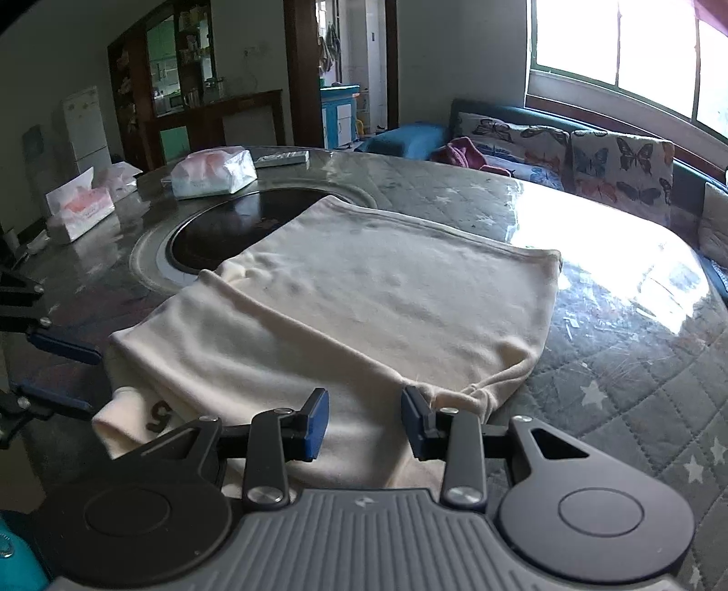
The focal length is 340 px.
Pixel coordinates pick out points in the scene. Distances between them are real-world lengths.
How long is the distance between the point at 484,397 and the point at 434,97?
2.045m

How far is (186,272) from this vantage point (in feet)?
1.031

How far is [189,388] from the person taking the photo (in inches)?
6.82

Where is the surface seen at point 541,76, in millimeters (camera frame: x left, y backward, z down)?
(-1244, -1676, -1679)

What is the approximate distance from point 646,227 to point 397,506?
588 mm

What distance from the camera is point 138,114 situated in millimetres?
2819

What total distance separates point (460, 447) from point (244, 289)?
9.36 inches

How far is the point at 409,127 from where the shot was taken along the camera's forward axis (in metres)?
1.501

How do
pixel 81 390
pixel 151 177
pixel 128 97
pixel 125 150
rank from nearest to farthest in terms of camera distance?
1. pixel 81 390
2. pixel 151 177
3. pixel 128 97
4. pixel 125 150

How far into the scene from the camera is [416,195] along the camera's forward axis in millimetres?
435

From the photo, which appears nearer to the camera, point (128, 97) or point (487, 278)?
point (487, 278)

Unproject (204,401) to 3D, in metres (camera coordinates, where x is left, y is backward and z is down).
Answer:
(0.088, -0.167, 0.047)

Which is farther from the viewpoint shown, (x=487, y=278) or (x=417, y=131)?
(x=417, y=131)

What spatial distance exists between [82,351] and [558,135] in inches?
74.36

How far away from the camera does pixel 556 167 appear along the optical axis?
4.538 feet

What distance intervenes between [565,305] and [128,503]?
30.1cm

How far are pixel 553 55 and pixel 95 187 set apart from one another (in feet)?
9.053

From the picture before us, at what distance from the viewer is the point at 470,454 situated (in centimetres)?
7.2

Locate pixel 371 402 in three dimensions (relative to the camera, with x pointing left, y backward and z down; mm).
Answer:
(-4, -169, 44)

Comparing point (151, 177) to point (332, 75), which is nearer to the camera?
point (151, 177)

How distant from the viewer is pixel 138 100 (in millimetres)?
2721

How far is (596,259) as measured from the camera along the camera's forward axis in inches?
12.11

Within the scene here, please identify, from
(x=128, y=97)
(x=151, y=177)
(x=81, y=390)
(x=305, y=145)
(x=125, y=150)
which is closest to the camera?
(x=81, y=390)
